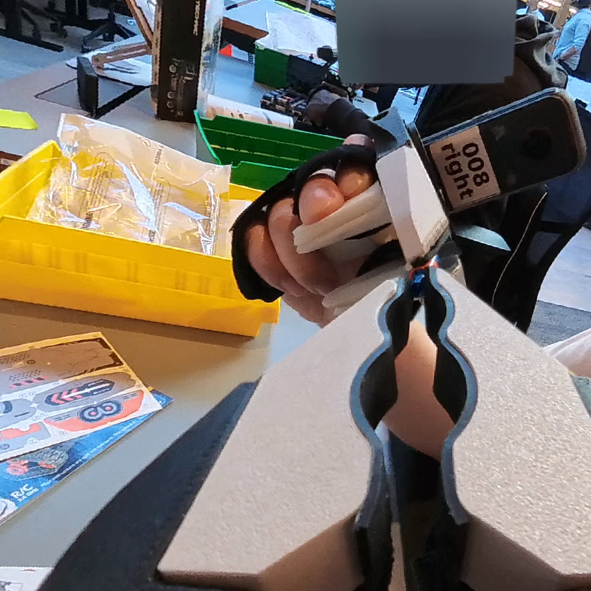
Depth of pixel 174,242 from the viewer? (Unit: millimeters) Maybe 671 mm.
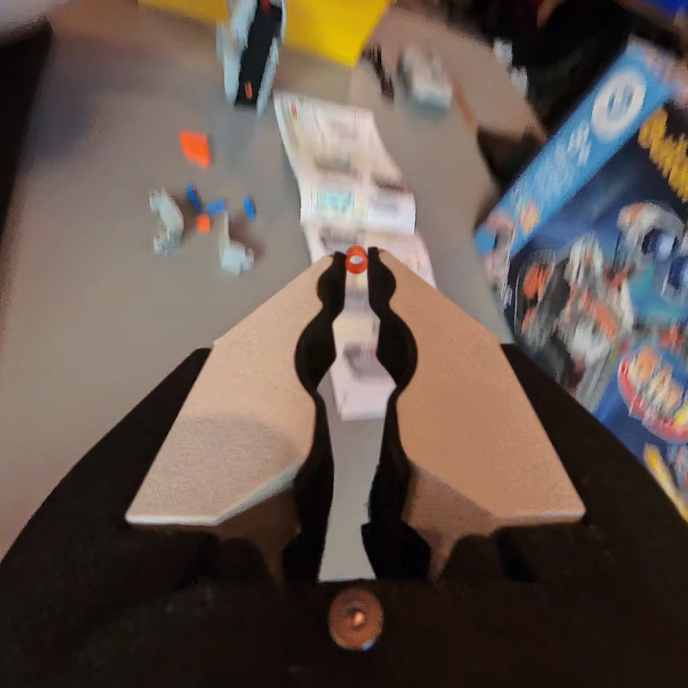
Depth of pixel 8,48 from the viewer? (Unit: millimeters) Maybe 358 mm.
